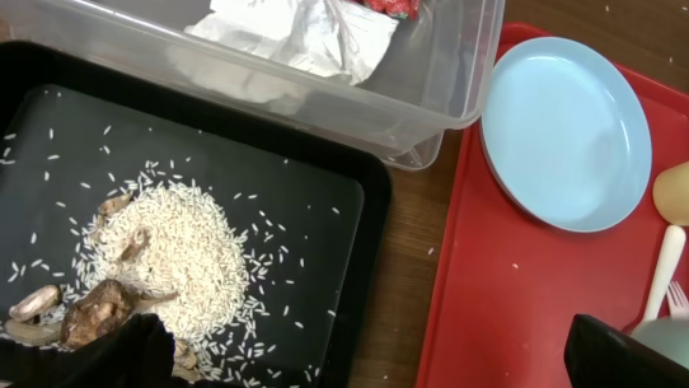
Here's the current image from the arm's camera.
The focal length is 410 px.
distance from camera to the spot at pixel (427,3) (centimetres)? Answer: 37.5 centimetres
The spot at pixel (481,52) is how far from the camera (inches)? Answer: 10.3 inches
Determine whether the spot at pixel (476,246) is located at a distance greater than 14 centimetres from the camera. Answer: yes
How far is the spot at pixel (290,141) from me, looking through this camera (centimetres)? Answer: 30.1 centimetres
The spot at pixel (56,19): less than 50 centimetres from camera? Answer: yes
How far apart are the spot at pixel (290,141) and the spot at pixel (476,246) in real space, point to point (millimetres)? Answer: 176 millimetres
